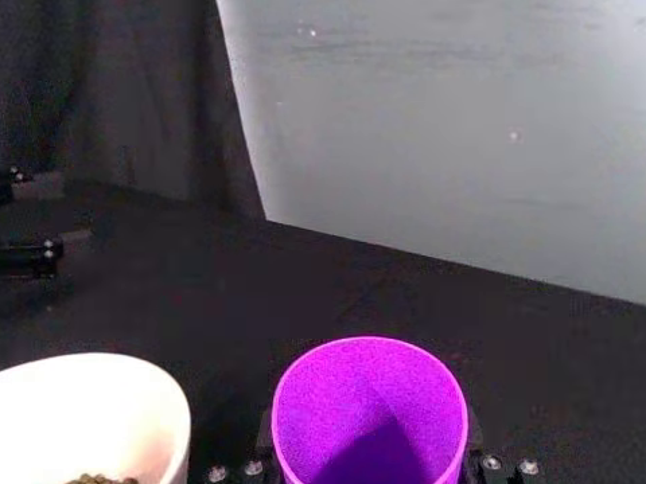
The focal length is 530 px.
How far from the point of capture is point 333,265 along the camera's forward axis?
1.598 ft

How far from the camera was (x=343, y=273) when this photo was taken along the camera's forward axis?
1.549 ft

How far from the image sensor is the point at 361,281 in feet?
1.498

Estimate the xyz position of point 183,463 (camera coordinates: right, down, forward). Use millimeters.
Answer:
(-52, 83, 201)

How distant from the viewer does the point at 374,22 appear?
0.747 metres

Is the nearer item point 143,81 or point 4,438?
point 4,438

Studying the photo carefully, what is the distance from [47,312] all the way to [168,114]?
0.511 metres

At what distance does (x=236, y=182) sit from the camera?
2.906ft

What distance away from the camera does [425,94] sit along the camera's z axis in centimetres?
74.2

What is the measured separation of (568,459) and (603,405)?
0.160 ft

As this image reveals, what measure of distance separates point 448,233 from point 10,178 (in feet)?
1.962

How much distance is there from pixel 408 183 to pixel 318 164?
6.88 inches

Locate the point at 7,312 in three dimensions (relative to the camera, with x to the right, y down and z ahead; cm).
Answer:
(-27.9, 6.2, 47.1)

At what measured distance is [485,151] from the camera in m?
0.723

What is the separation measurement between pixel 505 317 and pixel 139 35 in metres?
0.730

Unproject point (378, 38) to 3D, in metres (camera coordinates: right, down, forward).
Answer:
(0.080, -0.293, 0.752)

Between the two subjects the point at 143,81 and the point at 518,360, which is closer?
the point at 518,360

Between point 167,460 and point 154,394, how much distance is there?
0.030m

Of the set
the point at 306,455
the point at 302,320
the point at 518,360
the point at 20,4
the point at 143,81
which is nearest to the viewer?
the point at 306,455

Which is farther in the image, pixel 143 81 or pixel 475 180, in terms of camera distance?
pixel 143 81

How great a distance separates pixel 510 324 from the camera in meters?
0.379

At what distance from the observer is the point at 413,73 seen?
74.0cm

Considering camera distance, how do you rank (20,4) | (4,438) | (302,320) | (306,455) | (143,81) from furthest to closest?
(143,81) > (20,4) > (302,320) > (4,438) > (306,455)
